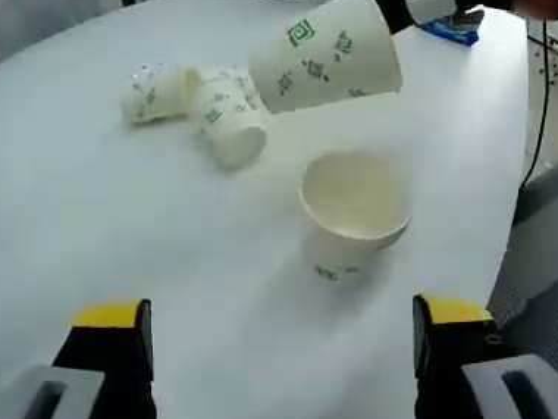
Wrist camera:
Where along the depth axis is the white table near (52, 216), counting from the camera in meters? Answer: Approximately 0.278 m
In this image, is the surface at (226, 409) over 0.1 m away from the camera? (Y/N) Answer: Y
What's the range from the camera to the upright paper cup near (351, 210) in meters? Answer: Approximately 0.211 m
